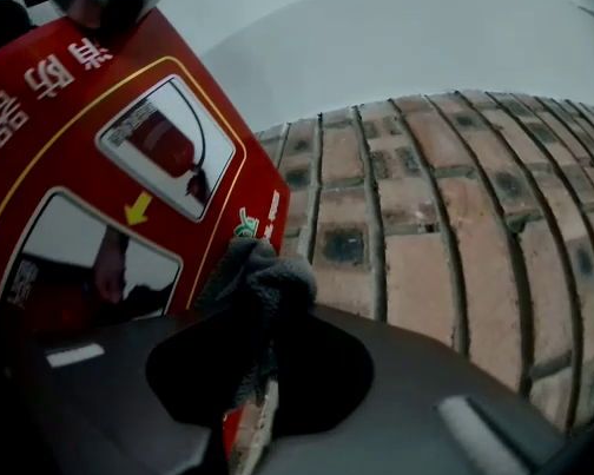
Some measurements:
Distance from camera to the spot at pixel (334, 112): does it exceed 200 millimetres? (yes/no)
Answer:
yes
How far does the camera sit from the dark grey cloth near (259, 287)?
Answer:
98 millimetres
Camera-to-spot at pixel (206, 144) range?
Answer:
83 millimetres
Need depth of the spot at pixel (187, 259) from the camera.
Answer:
76 millimetres
Distance from camera to the spot at pixel (391, 114) minus distance to the spot at pixel (167, 225): what is it?
Answer:
144 millimetres
